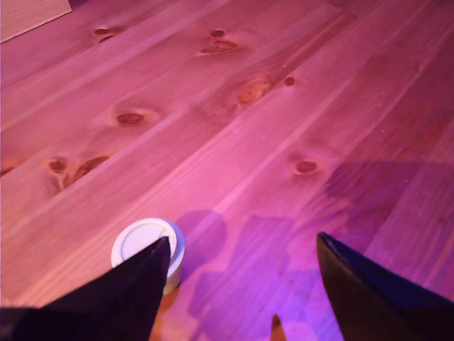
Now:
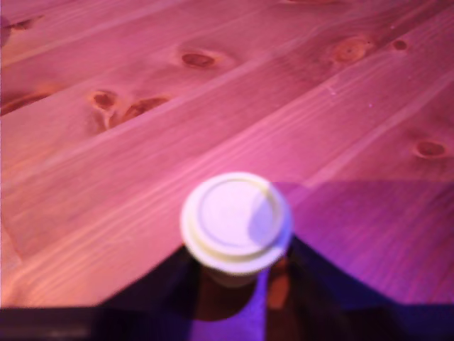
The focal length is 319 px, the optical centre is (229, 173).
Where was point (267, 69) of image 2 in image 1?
[185, 119]
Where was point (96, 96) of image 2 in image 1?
[50, 164]
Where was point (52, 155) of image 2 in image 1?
[22, 218]
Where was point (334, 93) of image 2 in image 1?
[237, 131]
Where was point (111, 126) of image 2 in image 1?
[64, 186]
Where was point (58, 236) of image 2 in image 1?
[35, 279]
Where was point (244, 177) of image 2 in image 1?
[151, 221]
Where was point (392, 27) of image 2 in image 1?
[284, 65]
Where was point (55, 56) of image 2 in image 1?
[13, 133]
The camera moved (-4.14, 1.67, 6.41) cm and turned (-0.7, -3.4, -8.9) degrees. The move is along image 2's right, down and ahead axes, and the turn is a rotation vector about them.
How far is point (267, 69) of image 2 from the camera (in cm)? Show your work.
Match in image 1: (185, 119)
Lens distortion: small
With the camera's turn undone = (185, 119) rotated by (0.7, 3.4, 8.9) degrees = (213, 111)
Disparity in x = 213 - 267 = -54 px
Pixels from centre = 213 - 229 = -16 px
Depth = (focal length · move right - pixels from centre · move ahead) / disparity = (319 · (-4.14) - (-16) · 6.41) / (-54) = (-1320.66 - (-102.56)) / (-54) = -1218.1 / (-54) = 22.6 cm
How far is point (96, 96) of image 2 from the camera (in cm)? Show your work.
Match in image 1: (50, 164)
Lens distortion: small
With the camera's turn undone = (50, 164) rotated by (0.7, 3.4, 8.9) degrees = (78, 135)
Disparity in y = 135 - 96 = 39 px
Pixels from centre = 135 - 173 = -38 px
Depth = (focal length · move down - pixels from centre · move ahead) / disparity = (319 · 1.67 - (-38) · 6.41) / 39 = (532.73 - (-243.58)) / 39 = 776.31 / 39 = 19.9 cm
